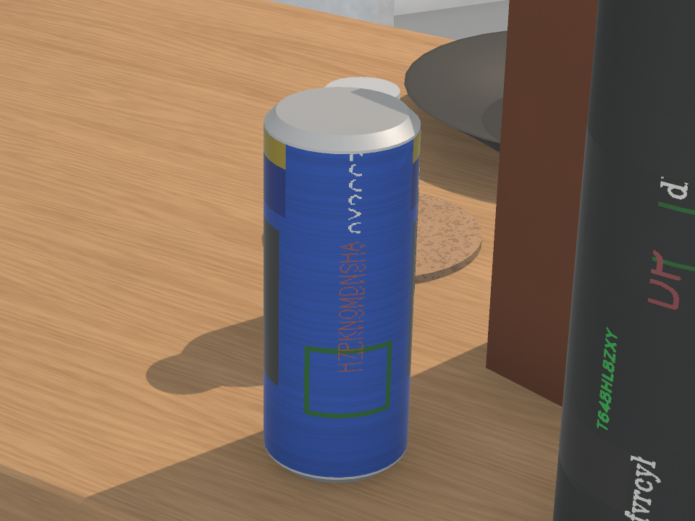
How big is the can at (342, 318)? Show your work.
Actual span ≈ 14.0 cm
Endpoints: (342, 87), (342, 482)
Apparent span = 482 - 87 = 395 px
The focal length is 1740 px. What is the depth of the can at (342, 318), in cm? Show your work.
Depth = focal length · actual span / apparent span = 1740 · 14.0 / 395 = 61.7 cm
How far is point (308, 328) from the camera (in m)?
0.59
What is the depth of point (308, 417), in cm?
60.8
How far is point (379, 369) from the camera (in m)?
0.60
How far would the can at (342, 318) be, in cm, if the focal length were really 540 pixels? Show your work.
Depth = focal length · actual span / apparent span = 540 · 14.0 / 395 = 19.1 cm
